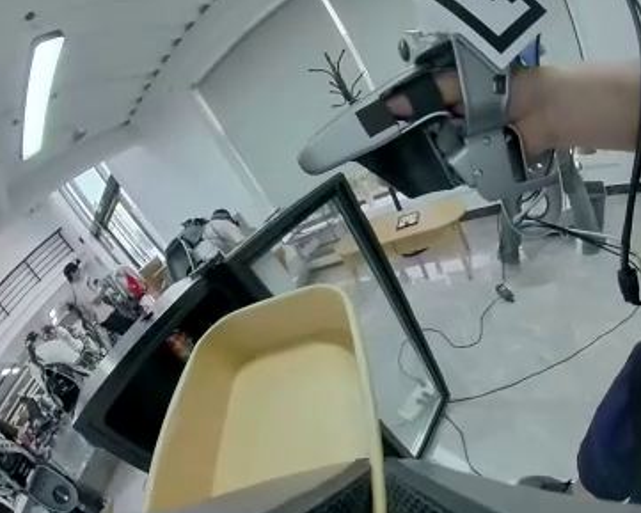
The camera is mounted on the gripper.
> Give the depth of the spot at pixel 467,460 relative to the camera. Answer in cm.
About 70.6 centimeters from the camera.
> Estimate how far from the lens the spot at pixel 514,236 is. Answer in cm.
141.7 centimeters from the camera.
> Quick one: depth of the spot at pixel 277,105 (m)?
Roughly 2.742 meters.
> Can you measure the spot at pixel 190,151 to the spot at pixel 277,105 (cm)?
Approximately 121.5 centimeters.
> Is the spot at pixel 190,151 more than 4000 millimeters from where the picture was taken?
Nope
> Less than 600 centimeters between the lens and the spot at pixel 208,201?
Yep
